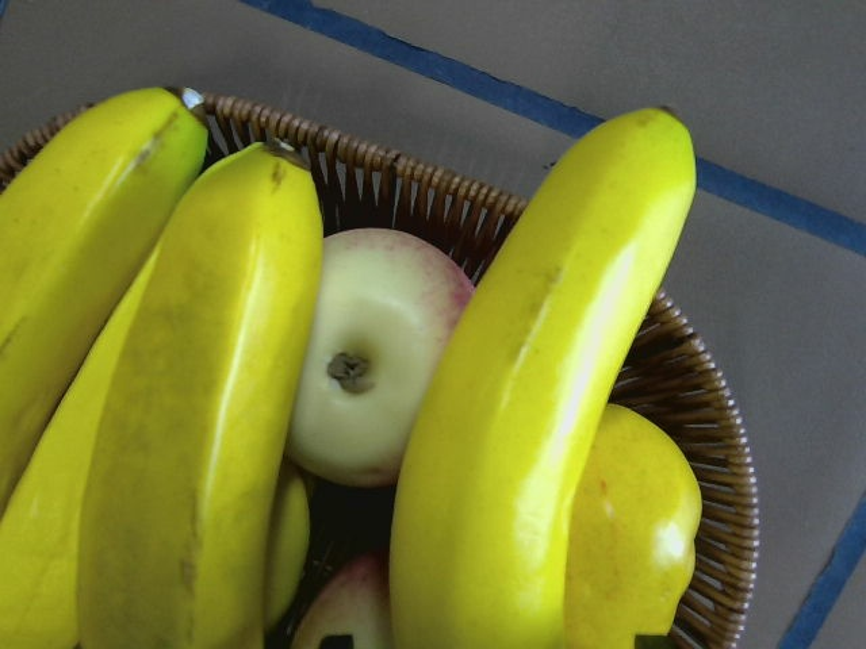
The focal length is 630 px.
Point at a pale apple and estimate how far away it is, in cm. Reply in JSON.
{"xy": [372, 373], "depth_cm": 17.2}
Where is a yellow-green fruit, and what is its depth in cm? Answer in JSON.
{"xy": [636, 527], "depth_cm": 16.4}
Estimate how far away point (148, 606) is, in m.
0.140
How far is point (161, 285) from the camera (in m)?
0.148
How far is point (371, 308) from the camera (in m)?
0.172
